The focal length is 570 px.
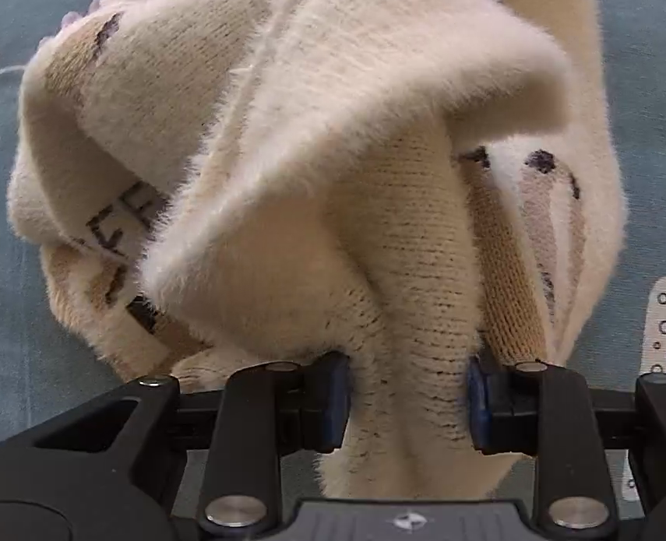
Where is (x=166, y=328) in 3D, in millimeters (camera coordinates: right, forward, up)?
(-86, 294, -31)

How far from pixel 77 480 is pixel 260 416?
3.1 cm

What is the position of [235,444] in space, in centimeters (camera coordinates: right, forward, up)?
(-1.4, 8.1, -2.5)

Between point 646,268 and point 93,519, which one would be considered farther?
point 646,268

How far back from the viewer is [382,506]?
67 millimetres

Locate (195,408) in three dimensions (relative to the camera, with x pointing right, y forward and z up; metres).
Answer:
(-0.024, 0.097, -0.024)

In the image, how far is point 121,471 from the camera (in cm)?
7.2

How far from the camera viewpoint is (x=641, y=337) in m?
0.309

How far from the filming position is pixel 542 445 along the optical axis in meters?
0.077

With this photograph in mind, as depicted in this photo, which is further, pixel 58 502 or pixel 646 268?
pixel 646 268

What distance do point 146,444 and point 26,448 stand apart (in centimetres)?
1.8

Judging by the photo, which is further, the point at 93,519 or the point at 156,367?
the point at 156,367

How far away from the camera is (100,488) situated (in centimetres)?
6.8

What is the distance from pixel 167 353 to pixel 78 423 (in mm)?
220

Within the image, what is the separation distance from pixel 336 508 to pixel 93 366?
0.308 m

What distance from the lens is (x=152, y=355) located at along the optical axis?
300mm

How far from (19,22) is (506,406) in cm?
42.8

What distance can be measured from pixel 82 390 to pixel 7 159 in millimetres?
163

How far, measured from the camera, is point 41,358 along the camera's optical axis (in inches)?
13.45

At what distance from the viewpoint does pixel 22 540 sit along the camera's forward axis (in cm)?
5.6

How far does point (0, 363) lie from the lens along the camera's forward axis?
0.346 metres
